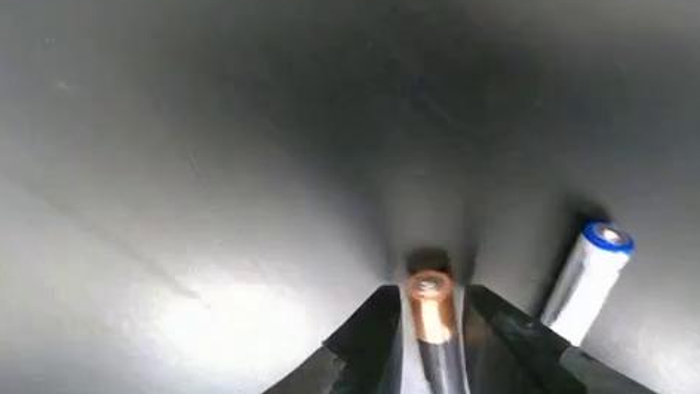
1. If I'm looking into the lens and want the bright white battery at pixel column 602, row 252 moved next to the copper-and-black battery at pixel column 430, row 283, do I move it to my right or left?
Right.
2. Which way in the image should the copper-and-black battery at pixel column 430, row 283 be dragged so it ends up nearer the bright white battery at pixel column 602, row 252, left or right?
Right.
